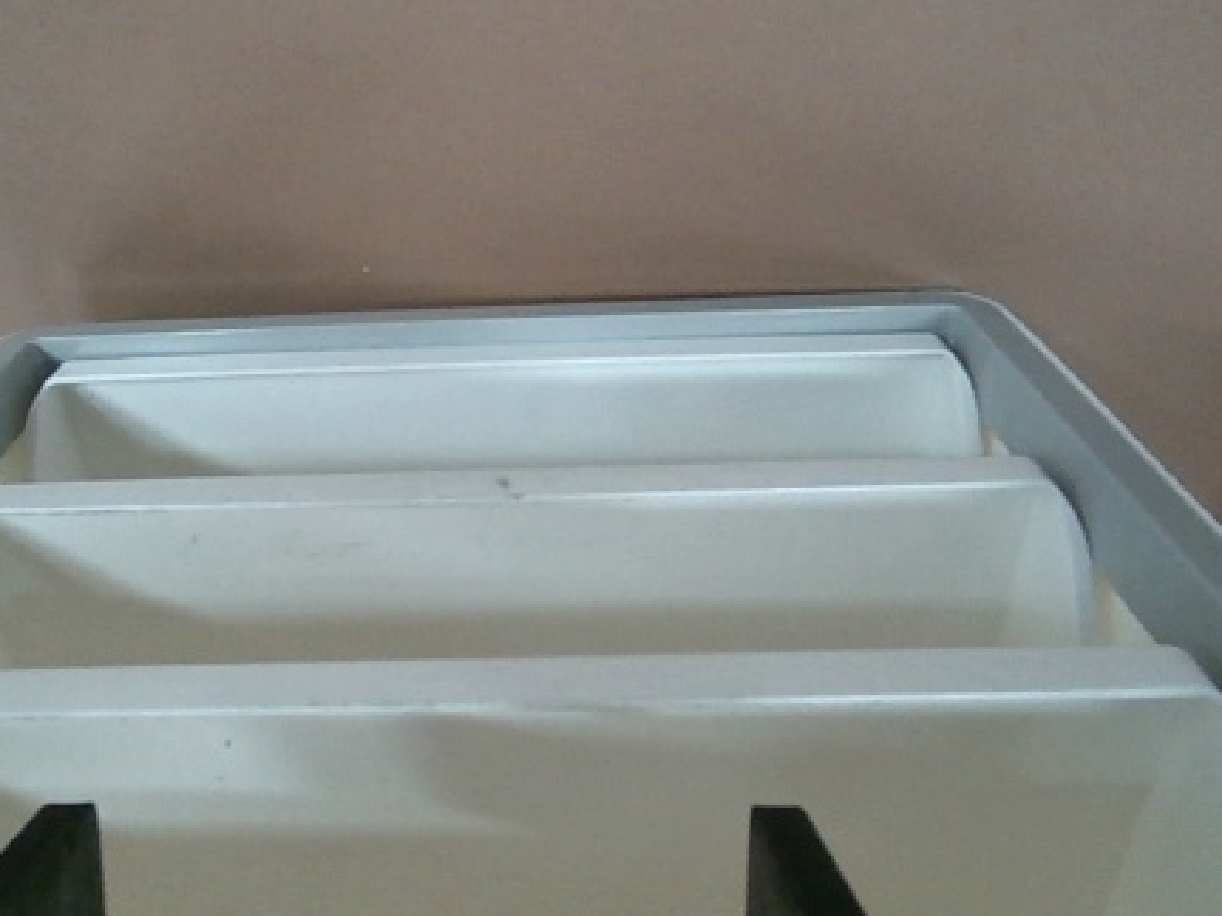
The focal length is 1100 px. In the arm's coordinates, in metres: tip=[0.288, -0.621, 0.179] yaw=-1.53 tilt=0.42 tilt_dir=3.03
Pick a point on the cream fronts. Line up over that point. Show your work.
Cream fronts: pixel (486, 741)
Spot straight below the gripper: (424, 870)
Offset right in the picture ≈ 0.007 m
Offset up in the picture ≈ 0.001 m
Picture right, in the arm's axes = (cos(yaw), sin(yaw)) = (cos(-1.53), sin(-1.53)) = (0.041, -0.999)
Picture up, in the arm's axes = (-sin(yaw), cos(yaw)) = (0.999, 0.041)
Move = offset right × picture right + offset up × picture up = 0.007 × (0.041, -0.999) + 0.001 × (0.999, 0.041) = (0.001, -0.007) m
New position = tip + move = (0.288, -0.621) + (0.001, -0.007) = (0.289, -0.628) m
Distance to move = √(0.001² + (-0.007)²) = 0.007 m
Lined up before moving (within 0.02 m)? 0.007 < 0.02, so yes
